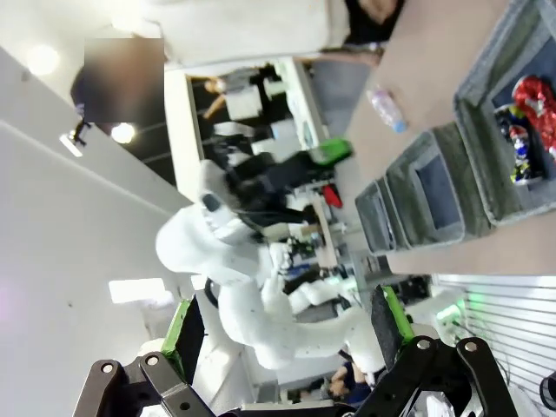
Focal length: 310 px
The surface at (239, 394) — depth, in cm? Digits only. 441
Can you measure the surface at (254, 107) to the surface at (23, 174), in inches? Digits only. 165
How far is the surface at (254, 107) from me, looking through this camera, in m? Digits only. 5.22
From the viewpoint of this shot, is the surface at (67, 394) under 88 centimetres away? no
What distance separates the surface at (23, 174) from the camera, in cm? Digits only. 153
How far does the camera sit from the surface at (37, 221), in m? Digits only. 1.60
